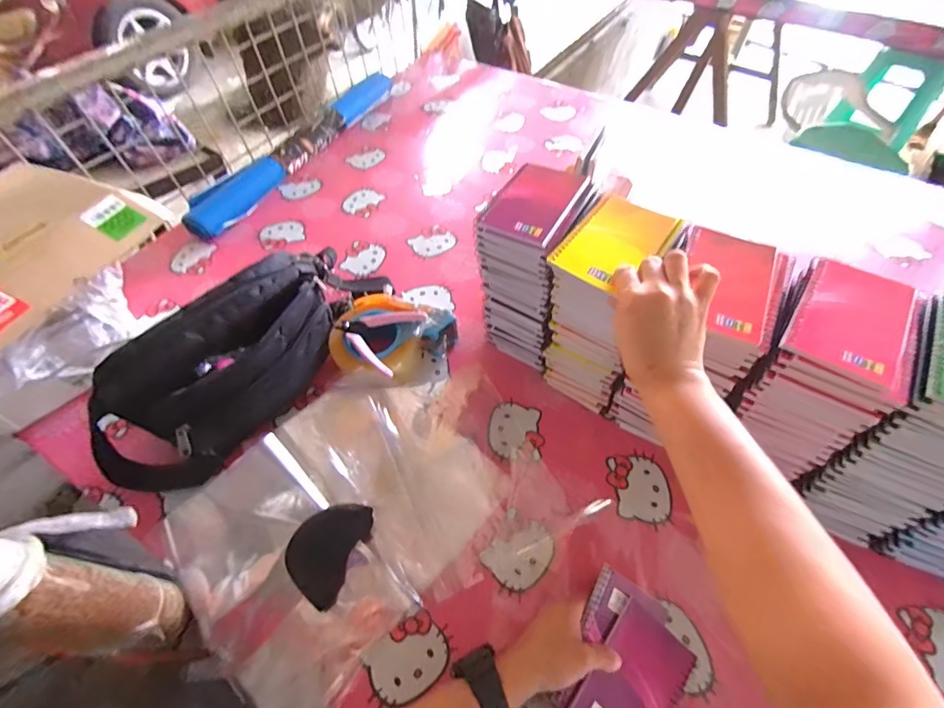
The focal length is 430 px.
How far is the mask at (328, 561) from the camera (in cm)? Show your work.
Endpoints: (370, 507), (315, 608)
Real span ≈ 12.7 cm
Span in the image = √((370 − 315)² + (608 − 507)²) = 115 px
Distance = focal length × real span / span in the image = 430 × 12.7 / 115 = 47.5 cm
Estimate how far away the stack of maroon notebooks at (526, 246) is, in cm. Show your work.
Endpoints: (551, 168), (496, 348)
Real span ≈ 25.1 cm
Span in the image = √((551 − 496)² + (348 − 168)²) = 188 px
Distance = focal length × real span / span in the image = 430 × 25.1 / 188 = 57.4 cm
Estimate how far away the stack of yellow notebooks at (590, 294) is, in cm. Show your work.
Endpoints: (633, 203), (555, 389)
Real span ≈ 24.7 cm
Span in the image = √((633 − 555)² + (389 − 203)²) = 202 px
Distance = focal length × real span / span in the image = 430 × 24.7 / 202 = 52.6 cm
